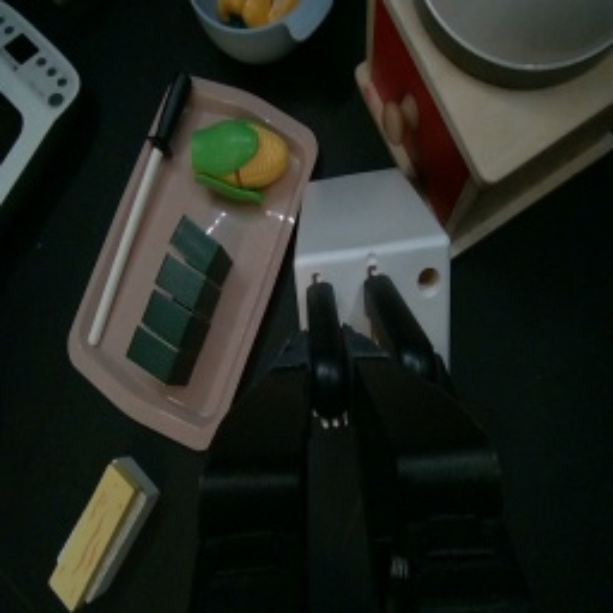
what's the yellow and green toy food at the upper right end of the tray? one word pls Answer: Corn
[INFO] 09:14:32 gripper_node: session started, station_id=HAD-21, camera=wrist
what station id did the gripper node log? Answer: The logged station id is HAD-21.
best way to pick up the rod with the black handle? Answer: Grip it by the black handle and lift it clear of the tray rim before moving sideways.
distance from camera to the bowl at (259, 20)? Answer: 12.0 inches
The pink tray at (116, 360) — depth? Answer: 12.3 inches
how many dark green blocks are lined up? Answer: four blocks
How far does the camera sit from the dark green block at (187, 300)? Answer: 10.7 inches
